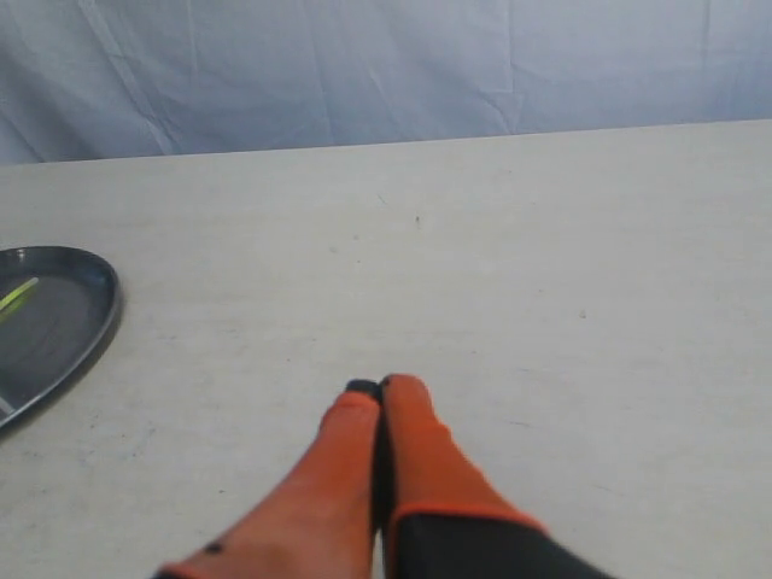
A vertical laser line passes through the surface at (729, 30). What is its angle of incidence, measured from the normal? About 86 deg
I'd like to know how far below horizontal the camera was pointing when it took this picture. About 37 deg
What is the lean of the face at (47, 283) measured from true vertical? About 84 deg
